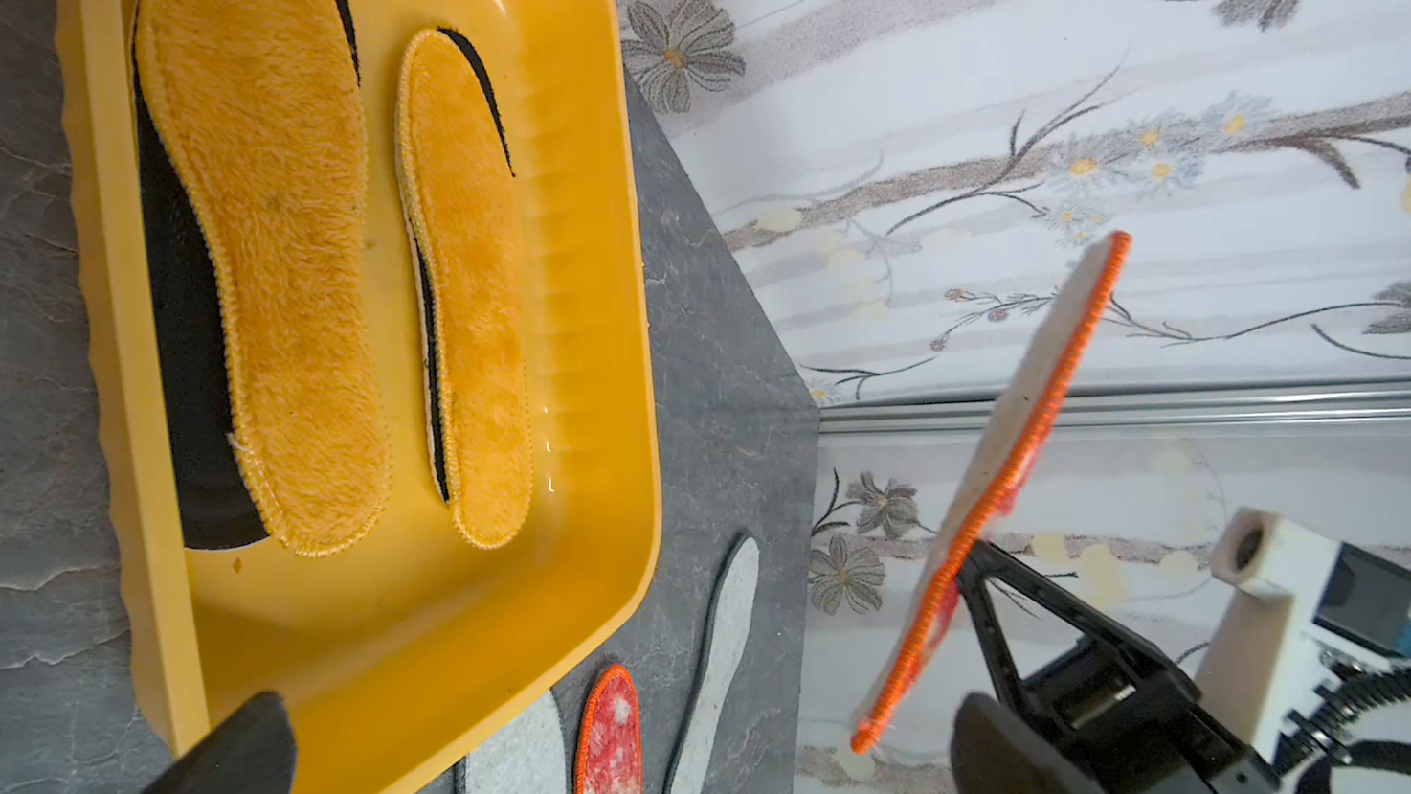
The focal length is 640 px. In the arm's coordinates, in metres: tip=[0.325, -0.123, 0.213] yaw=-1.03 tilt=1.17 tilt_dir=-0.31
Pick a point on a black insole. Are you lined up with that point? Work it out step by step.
Black insole: at (220, 519)
Spot straight below the gripper: (172, 638)
Offset right in the image ≈ 0.037 m
Offset up in the image ≈ 0.025 m
Image right, in the arm's axes = (cos(yaw), sin(yaw)) = (cos(-1.03), sin(-1.03)) = (0.515, -0.857)
Image up, in the arm's axes = (-sin(yaw), cos(yaw)) = (0.857, 0.515)
Move = offset right × image right + offset up × image up = 0.037 × (0.515, -0.857) + 0.025 × (0.857, 0.515) = (0.040, -0.019) m
Target = tip + move = (0.325, -0.123) + (0.040, -0.019) = (0.365, -0.142) m
Distance to move = √(0.040² + (-0.019)²) = 0.044 m
Lined up (within 0.02 m)? 0.044 ≥ 0.02, so no
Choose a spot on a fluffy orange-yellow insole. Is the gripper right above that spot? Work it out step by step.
Fluffy orange-yellow insole: at (245, 59)
Spot straight below the gripper: (172, 638)
Offset right in the image ≈ 0.020 m
Offset up in the image ≈ 0.171 m
Image right, in the arm's axes = (cos(yaw), sin(yaw)) = (cos(-1.03), sin(-1.03)) = (0.515, -0.857)
Image up, in the arm's axes = (-sin(yaw), cos(yaw)) = (0.857, 0.515)
Move = offset right × image right + offset up × image up = 0.020 × (0.515, -0.857) + 0.171 × (0.857, 0.515) = (0.157, 0.071) m
Target = tip + move = (0.325, -0.123) + (0.157, 0.071) = (0.482, -0.052) m
Distance to move = √(0.157² + 0.071²) = 0.172 m
Lined up (within 0.02 m)? 0.172 ≥ 0.02, so no
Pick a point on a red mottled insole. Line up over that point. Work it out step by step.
Red mottled insole: at (609, 762)
Spot straight below the gripper: (172, 638)
Offset right in the image ≈ 0.299 m
Offset up in the image ≈ -0.128 m
Image right, in the arm's axes = (cos(yaw), sin(yaw)) = (cos(-1.03), sin(-1.03)) = (0.515, -0.857)
Image up, in the arm's axes = (-sin(yaw), cos(yaw)) = (0.857, 0.515)
Move = offset right × image right + offset up × image up = 0.299 × (0.515, -0.857) + (-0.128) × (0.857, 0.515) = (0.044, -0.322) m
Target = tip + move = (0.325, -0.123) + (0.044, -0.322) = (0.369, -0.445) m
Distance to move = √(0.044² + (-0.322)²) = 0.325 m
Lined up before the move (within 0.02 m)? 0.325 ≥ 0.02, so no
